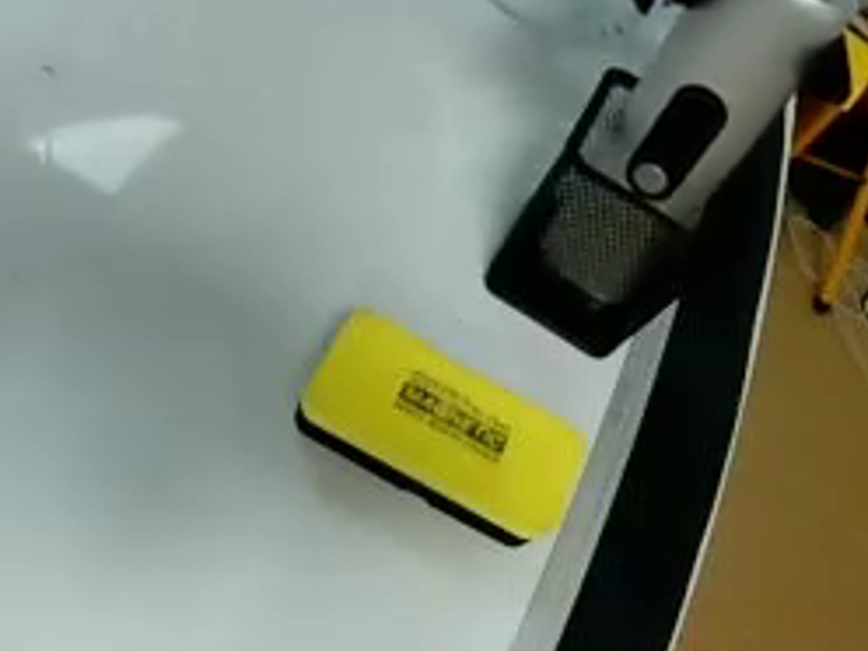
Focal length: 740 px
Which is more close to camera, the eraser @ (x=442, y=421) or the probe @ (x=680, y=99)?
The probe, I think.
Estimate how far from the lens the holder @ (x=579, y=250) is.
I'd say 28.8 centimeters.
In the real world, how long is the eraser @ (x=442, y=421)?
around 11.2 centimeters
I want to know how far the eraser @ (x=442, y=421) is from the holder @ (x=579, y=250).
Roughly 9.0 centimeters.
